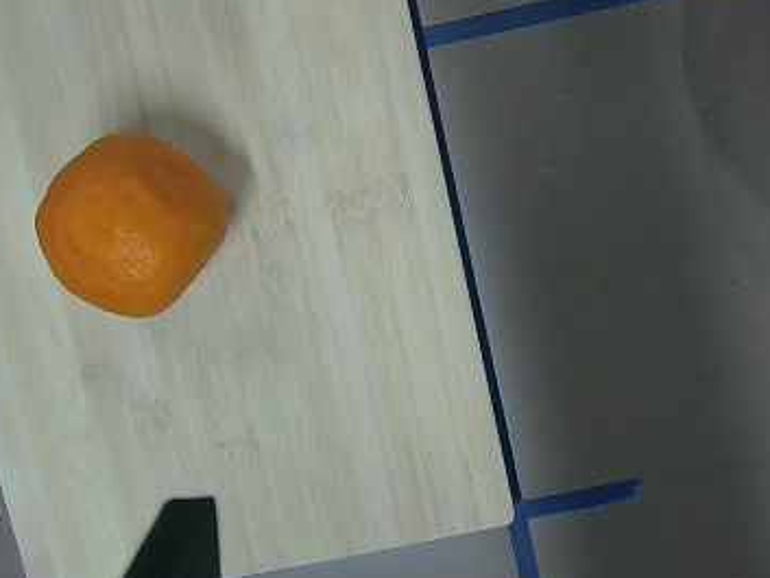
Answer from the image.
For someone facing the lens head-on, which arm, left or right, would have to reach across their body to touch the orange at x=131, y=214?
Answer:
left
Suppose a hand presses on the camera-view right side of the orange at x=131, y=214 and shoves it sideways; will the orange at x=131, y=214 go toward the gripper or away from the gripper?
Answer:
away from the gripper
